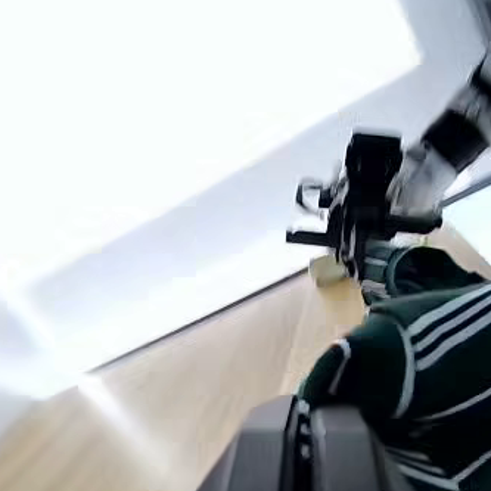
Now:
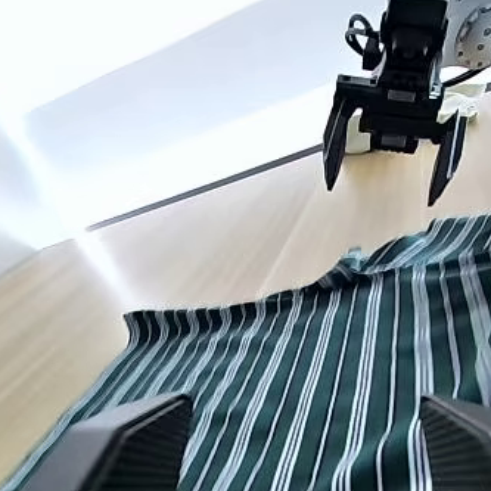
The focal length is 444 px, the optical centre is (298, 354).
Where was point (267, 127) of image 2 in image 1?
[245, 263]
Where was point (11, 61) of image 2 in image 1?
[8, 238]
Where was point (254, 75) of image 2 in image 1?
[228, 224]
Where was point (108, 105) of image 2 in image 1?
[99, 264]
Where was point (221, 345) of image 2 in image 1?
out of view
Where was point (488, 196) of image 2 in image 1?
hidden
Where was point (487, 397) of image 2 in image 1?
out of view
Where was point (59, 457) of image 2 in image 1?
on the gripper
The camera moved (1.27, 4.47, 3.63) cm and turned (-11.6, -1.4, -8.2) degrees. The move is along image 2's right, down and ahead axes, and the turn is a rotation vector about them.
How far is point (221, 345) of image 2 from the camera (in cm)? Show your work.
Match in image 1: out of view, so can't triangulate
Depth ≈ 36.8 cm
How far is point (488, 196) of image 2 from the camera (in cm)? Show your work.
Match in image 1: hidden, so can't triangulate
Depth ≈ 43.2 cm
